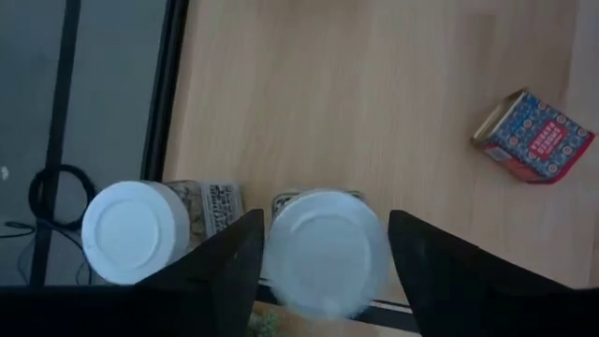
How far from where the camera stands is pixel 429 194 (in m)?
0.354

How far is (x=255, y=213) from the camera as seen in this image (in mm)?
100

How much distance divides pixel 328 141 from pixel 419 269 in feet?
0.497

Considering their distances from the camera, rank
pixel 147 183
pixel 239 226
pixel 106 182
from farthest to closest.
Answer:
pixel 106 182
pixel 147 183
pixel 239 226

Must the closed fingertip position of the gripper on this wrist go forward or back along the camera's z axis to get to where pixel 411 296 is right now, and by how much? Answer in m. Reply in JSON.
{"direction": "back", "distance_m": 0.020}

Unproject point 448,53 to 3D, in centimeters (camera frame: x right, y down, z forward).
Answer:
(17.6, -14.1, 36.0)

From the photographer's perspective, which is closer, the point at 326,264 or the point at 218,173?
the point at 326,264

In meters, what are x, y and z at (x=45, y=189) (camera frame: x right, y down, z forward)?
(-1.079, 0.077, 1.262)

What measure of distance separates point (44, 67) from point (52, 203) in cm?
59.2

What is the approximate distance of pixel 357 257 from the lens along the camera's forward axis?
100 mm

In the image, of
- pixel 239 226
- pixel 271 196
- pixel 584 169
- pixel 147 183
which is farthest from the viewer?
pixel 584 169

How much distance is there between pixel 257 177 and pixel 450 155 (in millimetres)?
243

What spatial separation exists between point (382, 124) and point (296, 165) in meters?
0.179

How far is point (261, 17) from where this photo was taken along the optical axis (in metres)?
0.239

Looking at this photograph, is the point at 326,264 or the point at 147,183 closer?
the point at 326,264

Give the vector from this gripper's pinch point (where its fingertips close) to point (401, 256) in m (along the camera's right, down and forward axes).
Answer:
(0.021, 0.008, -0.014)

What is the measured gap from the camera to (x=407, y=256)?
0.092m

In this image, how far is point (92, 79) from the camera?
1273 millimetres

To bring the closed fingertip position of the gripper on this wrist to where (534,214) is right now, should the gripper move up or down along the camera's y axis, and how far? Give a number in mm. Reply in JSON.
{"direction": "down", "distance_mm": 30}

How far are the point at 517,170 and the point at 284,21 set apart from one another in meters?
0.287

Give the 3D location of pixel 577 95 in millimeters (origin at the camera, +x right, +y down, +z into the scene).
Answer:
(312, -86, 340)

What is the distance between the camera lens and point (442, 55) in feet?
1.185

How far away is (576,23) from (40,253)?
174.0cm

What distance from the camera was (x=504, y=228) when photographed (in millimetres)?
342

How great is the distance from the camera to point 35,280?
124.1 centimetres

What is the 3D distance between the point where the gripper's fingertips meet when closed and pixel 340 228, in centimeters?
0.9

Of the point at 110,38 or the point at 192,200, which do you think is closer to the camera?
the point at 192,200
